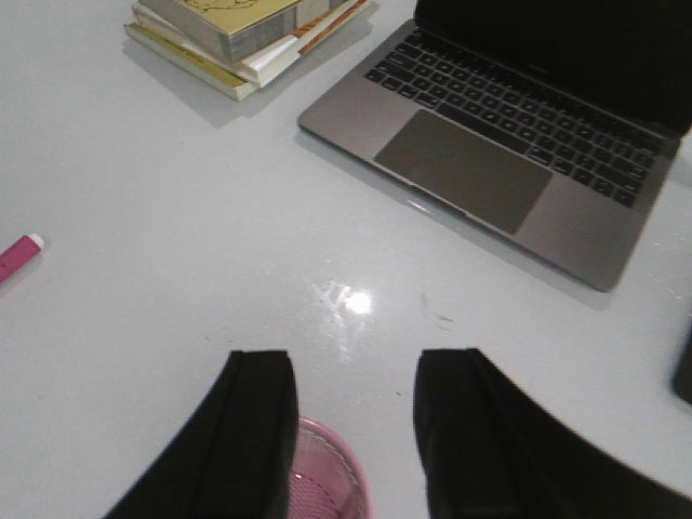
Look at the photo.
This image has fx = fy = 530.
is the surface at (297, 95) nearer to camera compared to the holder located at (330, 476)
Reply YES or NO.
NO
